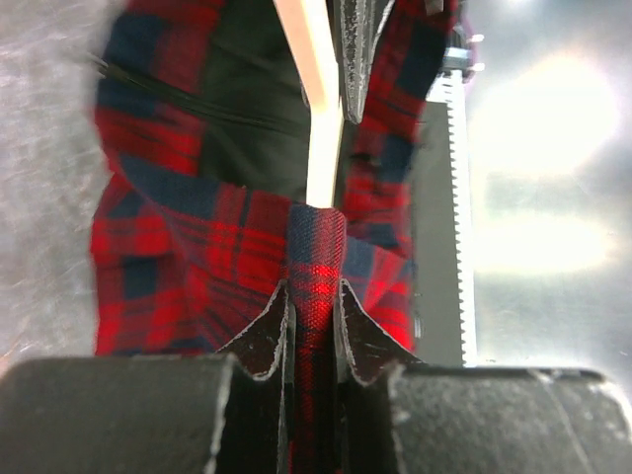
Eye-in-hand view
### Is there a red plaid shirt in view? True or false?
True.

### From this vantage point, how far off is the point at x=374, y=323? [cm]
Roughly 9.8 centimetres.

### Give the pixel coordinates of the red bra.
There isn't a red bra in this view.

